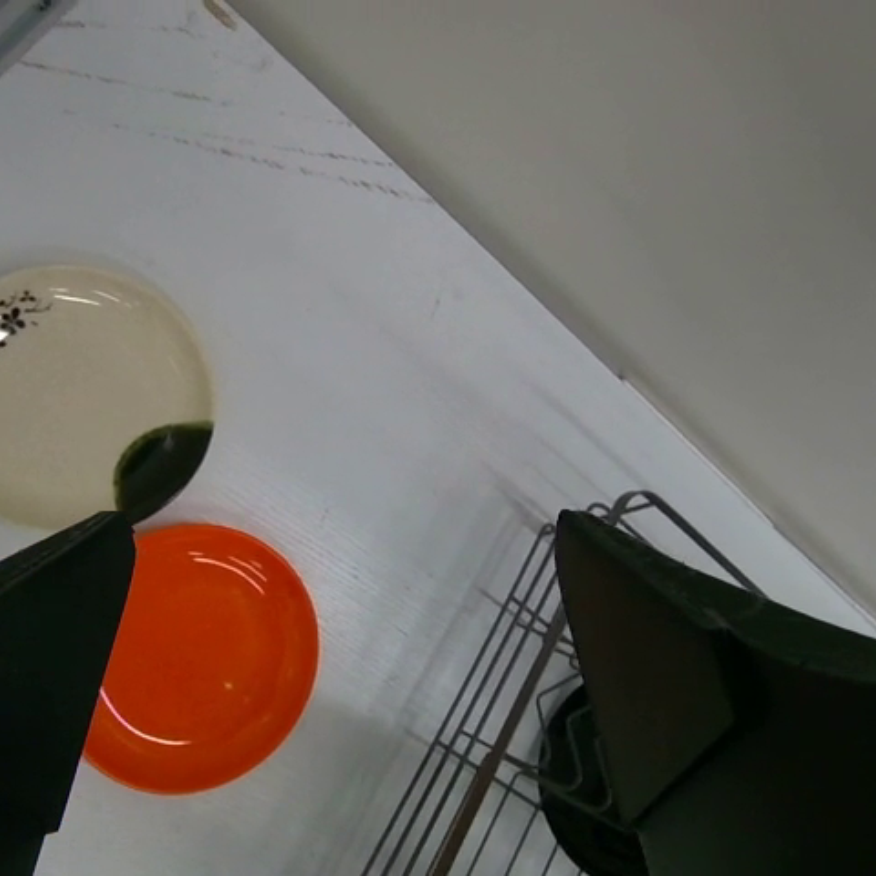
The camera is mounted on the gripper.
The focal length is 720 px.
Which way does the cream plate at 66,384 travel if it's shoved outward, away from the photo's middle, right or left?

left

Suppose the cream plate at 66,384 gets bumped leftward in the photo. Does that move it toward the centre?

no

